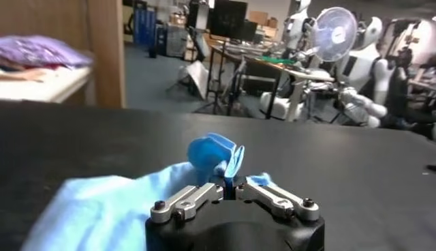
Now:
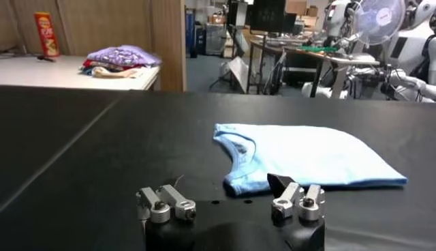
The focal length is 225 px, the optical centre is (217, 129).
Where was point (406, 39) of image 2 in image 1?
[356, 58]
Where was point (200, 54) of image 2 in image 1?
[160, 54]
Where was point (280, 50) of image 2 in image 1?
[239, 58]
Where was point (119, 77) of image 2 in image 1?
[18, 79]
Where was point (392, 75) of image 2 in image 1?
[344, 93]
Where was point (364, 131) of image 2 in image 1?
[327, 173]
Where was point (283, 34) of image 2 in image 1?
[244, 42]
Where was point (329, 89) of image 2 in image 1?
[286, 100]
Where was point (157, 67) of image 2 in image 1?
[85, 69]
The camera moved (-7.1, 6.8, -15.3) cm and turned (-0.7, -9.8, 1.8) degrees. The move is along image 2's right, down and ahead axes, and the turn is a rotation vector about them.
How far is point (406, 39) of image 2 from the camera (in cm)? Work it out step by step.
Match in image 1: (356, 58)
Lens distortion: small
Corrected for the turn = (356, 58) rotated by (0.7, 9.8, -1.8) degrees = (414, 40)
Shift in x = 414 - 406 = 8 px, too small to triangulate
Depth ≈ 175.9 cm
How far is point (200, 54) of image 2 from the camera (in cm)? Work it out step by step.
Match in image 1: (160, 54)
Lens distortion: small
Corrected for the turn = (160, 54) rotated by (0.7, 9.8, -1.8) degrees = (197, 54)
Shift in x = 197 - 200 = -3 px, too small to triangulate
Depth ≈ 623.1 cm
